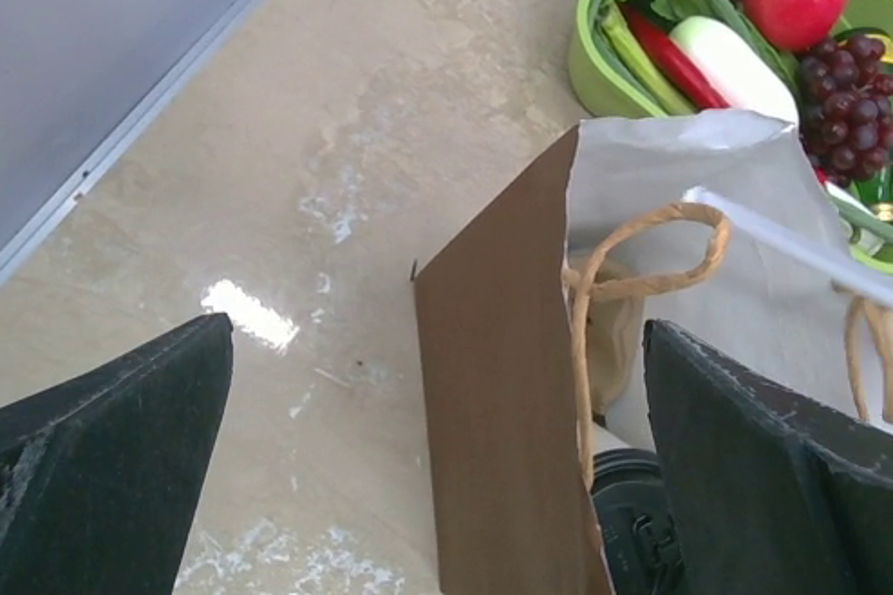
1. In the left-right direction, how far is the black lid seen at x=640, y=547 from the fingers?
Something like 8.5 centimeters to the right.
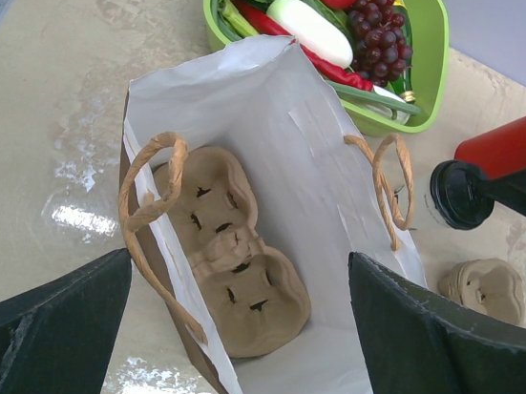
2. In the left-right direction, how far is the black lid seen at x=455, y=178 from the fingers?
Something like 24.6 centimeters to the right.
